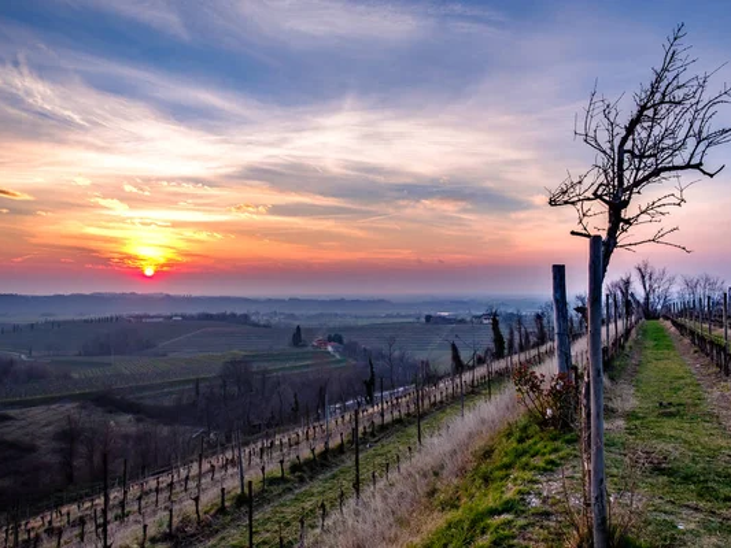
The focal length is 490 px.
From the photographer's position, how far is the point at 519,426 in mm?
9645

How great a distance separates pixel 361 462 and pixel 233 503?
4.17 meters

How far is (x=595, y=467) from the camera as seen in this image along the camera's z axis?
4252 millimetres

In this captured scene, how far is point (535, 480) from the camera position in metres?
6.59

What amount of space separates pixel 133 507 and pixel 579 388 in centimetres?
1989

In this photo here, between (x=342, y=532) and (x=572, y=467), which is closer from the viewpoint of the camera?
(x=572, y=467)

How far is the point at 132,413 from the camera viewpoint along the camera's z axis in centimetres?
6102

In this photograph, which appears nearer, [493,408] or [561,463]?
[561,463]

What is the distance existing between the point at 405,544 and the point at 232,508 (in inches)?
370

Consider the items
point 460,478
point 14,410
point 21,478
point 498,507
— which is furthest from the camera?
point 14,410

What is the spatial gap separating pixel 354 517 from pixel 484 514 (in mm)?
4077

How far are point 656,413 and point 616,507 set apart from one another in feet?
22.1

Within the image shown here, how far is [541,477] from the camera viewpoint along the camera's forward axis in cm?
673

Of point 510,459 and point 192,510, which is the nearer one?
point 510,459

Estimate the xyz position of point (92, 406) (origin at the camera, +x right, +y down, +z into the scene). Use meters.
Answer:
(-33.62, 16.37, 60.53)

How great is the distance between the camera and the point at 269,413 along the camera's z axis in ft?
207

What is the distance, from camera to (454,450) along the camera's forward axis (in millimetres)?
10195

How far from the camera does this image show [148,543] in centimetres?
1276

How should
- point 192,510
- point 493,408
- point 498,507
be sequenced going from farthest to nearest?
point 192,510 > point 493,408 > point 498,507

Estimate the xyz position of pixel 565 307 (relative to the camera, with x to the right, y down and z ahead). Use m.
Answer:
(4.44, 0.75, 10.72)

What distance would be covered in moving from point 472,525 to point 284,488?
10.6 metres

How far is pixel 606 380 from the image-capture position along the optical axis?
568 inches

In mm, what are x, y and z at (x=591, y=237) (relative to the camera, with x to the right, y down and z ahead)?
(2016, -320, 4301)
